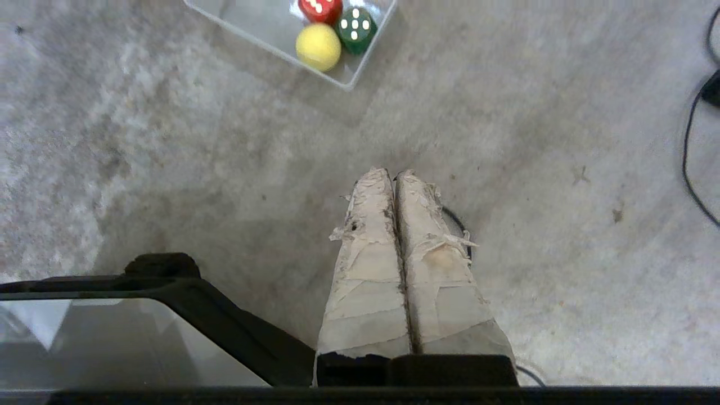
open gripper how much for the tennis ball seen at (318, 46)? 6.3cm, roughly.
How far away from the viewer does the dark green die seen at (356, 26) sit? The dark green die seen at (356, 26) sits about 50.6cm away.
